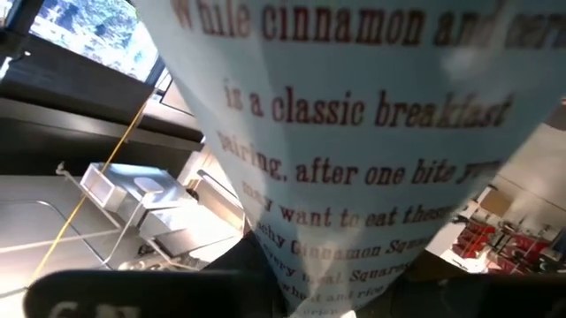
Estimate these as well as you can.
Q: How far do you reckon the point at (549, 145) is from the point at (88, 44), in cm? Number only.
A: 452.5
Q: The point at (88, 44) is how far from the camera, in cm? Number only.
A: 296.0
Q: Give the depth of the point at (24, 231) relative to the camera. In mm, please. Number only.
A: 2670
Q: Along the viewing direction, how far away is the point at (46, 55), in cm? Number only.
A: 276.9
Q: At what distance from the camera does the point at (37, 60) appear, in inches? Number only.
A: 108.2
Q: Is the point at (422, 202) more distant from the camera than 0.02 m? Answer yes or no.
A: Yes.
